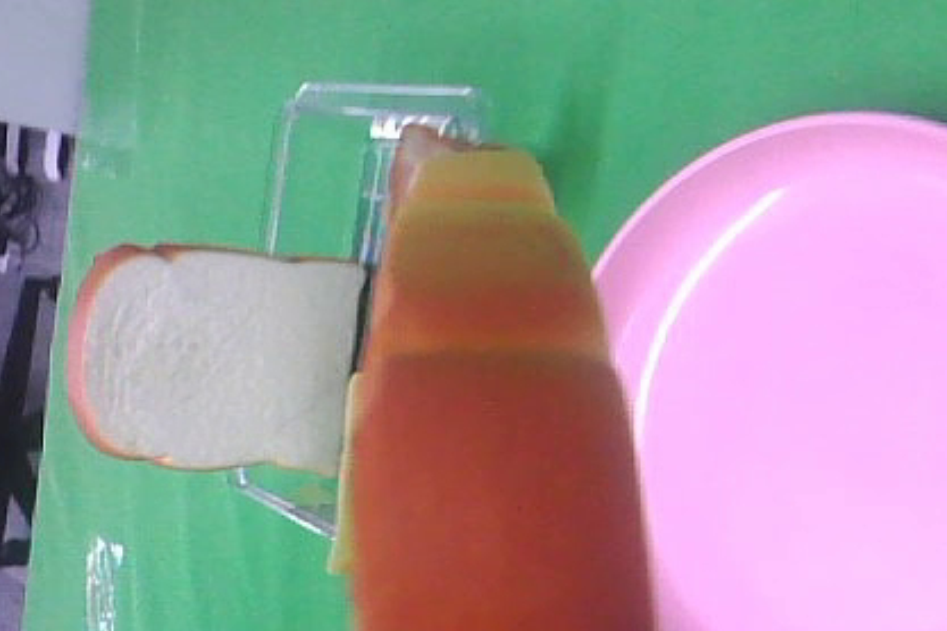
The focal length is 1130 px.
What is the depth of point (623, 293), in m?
0.411
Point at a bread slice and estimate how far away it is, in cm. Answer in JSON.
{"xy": [205, 355], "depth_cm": 49.9}
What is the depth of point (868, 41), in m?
0.375
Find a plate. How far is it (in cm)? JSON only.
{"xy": [918, 434], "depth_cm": 33.9}
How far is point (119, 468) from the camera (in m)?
0.733
